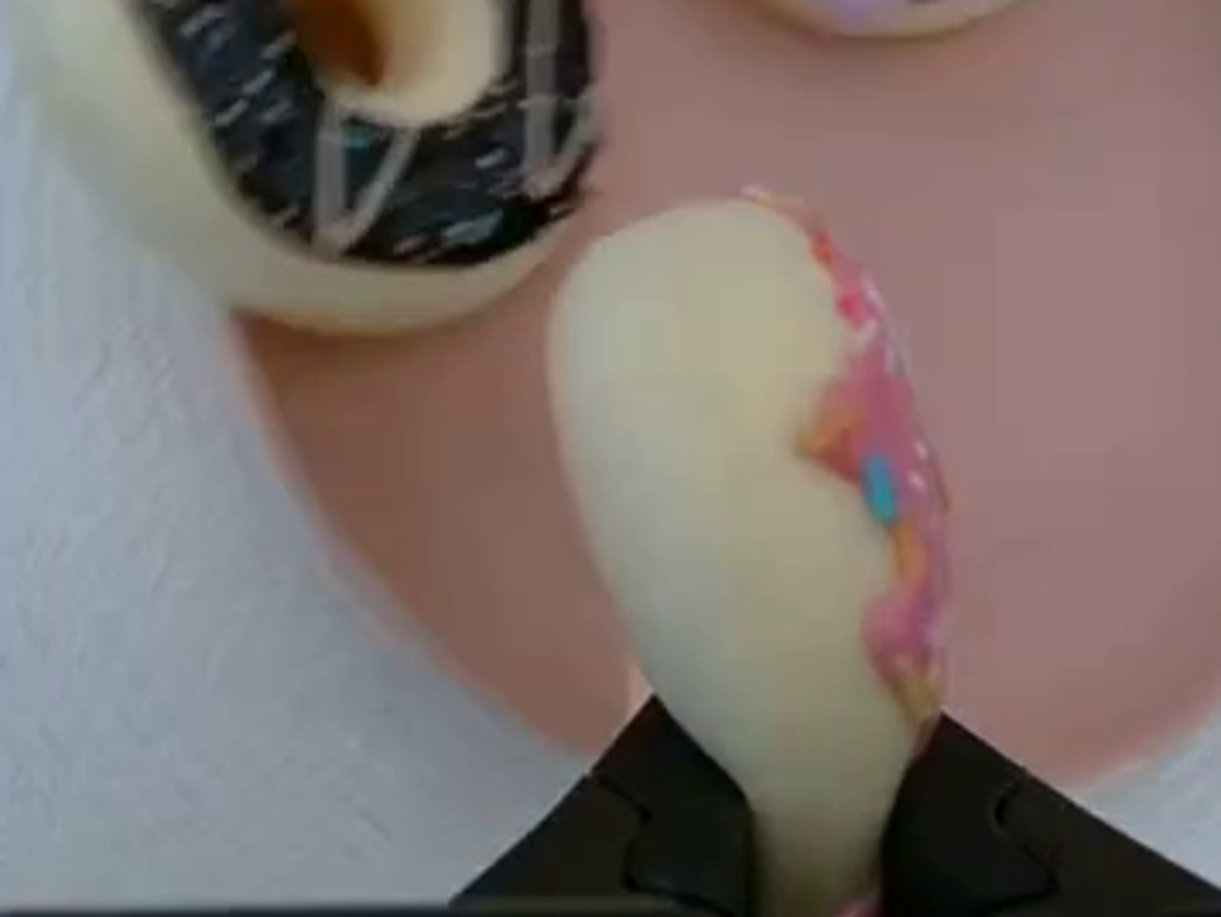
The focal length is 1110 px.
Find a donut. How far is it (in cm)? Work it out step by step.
Pixel: (306, 39)
Edge pixels: (39, 106), (593, 106)
Size in pixels = 593 − 39 = 554 px
Physical size ≈ 7.4 cm
Distance = focal length × physical size / size in pixels = 1110 × 7.4 / 554 = 14.8 cm
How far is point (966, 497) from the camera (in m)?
0.185
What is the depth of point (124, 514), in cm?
17.8
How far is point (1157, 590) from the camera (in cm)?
19.3
